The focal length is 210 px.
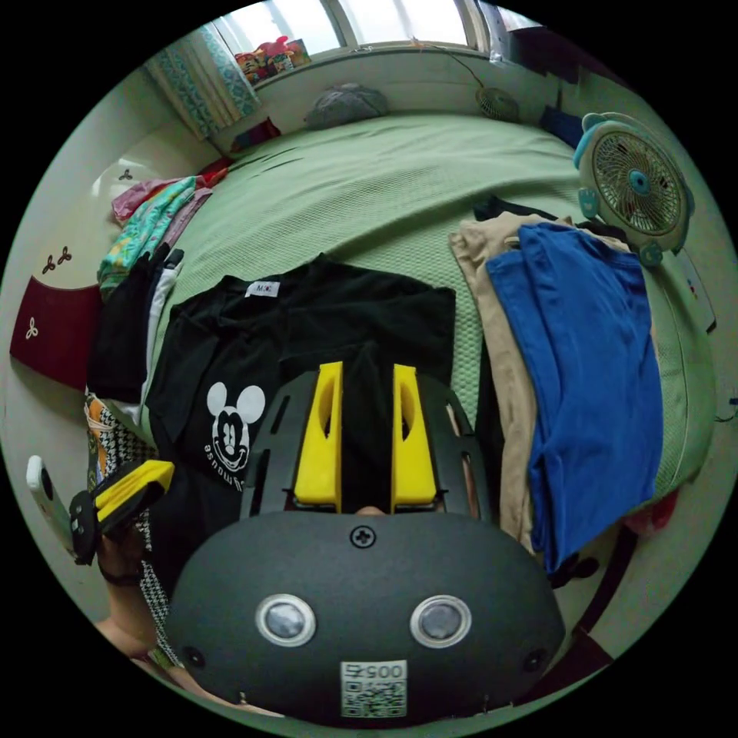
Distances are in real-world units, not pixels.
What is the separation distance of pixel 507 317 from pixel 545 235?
11.2 cm

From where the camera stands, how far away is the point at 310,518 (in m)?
0.047

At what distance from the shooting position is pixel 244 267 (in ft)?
1.063

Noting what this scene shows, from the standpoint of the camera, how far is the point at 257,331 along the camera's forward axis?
27.1cm

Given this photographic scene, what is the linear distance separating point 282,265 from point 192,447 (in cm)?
32.5

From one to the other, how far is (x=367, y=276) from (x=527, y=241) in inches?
7.41

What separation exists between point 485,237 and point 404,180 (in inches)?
9.86

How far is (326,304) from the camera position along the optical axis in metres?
0.255

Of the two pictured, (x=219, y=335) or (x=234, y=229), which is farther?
(x=234, y=229)

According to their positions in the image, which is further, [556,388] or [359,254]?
[359,254]

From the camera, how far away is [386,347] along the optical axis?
0.221 metres

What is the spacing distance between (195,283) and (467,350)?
523mm

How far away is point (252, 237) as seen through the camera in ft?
1.125

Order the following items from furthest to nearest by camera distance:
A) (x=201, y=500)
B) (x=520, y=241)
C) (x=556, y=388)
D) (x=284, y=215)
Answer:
(x=284, y=215) > (x=201, y=500) > (x=520, y=241) > (x=556, y=388)

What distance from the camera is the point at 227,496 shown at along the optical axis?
237 mm

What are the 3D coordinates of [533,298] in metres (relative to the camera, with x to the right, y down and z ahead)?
(0.150, -0.070, 0.161)

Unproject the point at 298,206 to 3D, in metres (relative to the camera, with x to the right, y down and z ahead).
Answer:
(-0.149, -0.337, 0.344)

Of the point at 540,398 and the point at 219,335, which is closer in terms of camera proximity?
the point at 540,398

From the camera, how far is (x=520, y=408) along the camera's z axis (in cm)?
15.0

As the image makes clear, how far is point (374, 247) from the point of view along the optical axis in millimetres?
265

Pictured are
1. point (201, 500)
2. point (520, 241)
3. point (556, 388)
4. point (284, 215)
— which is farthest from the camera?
point (284, 215)

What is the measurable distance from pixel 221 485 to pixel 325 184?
59.5 centimetres

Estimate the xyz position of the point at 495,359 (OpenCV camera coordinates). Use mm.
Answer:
(112, -13, 177)
